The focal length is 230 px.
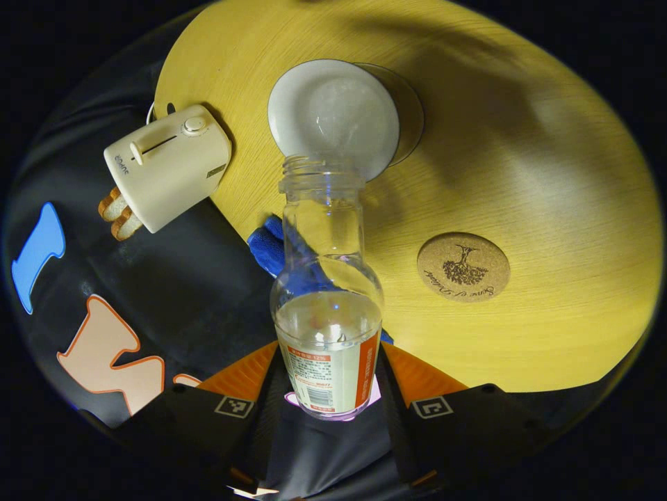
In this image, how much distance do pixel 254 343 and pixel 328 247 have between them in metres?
0.43

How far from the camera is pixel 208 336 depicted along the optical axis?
367 mm

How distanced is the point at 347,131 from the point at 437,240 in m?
0.12

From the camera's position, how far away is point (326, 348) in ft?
0.29

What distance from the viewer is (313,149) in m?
0.13

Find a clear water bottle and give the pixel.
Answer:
(327, 306)

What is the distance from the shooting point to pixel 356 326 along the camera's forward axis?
0.09 metres

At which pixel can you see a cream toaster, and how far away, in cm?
[165, 167], 18.1 cm

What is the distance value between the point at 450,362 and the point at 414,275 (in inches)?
9.96

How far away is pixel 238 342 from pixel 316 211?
435 millimetres

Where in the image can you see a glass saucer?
[410, 110]

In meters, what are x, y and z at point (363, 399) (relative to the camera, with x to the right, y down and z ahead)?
(0.018, 0.104, 0.108)

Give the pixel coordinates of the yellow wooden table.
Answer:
(547, 174)

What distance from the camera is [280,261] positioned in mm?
280

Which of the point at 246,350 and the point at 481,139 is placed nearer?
the point at 481,139

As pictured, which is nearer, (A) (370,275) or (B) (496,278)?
(A) (370,275)

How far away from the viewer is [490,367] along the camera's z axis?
25.2cm

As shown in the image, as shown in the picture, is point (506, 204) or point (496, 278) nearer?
point (506, 204)

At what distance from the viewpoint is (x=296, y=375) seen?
0.10 m

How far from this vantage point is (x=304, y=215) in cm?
9.3

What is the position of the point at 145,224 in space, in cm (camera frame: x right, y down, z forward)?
(-28.0, -4.6, 24.2)

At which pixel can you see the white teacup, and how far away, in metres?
(333, 110), 0.109 metres

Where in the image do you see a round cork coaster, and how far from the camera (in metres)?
[463,267], 0.173 metres
